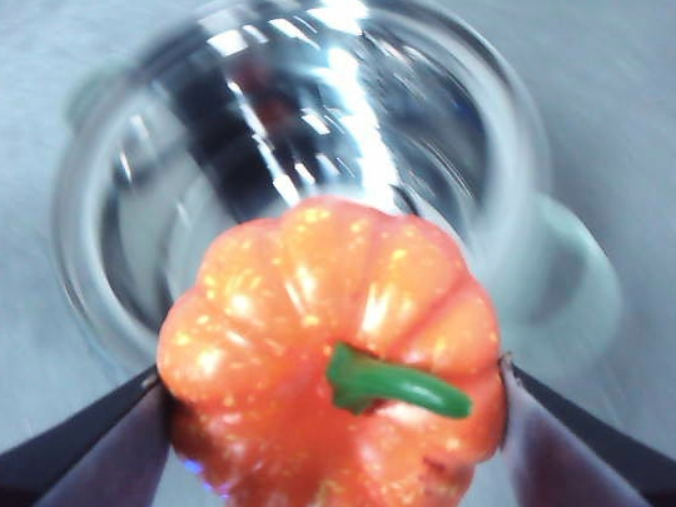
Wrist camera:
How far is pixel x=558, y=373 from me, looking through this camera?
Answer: ~34.0 cm
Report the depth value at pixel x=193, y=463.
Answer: ~10.4 cm
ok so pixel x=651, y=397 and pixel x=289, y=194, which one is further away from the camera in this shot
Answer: pixel x=289, y=194
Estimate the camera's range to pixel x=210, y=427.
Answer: ~10.1 cm
